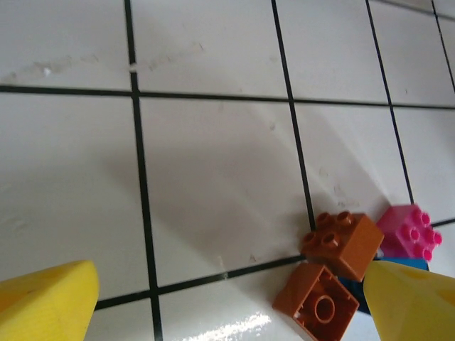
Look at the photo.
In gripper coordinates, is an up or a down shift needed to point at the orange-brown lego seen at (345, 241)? Shift down.
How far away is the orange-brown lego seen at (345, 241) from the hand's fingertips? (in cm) About 8.0 cm straight-line.
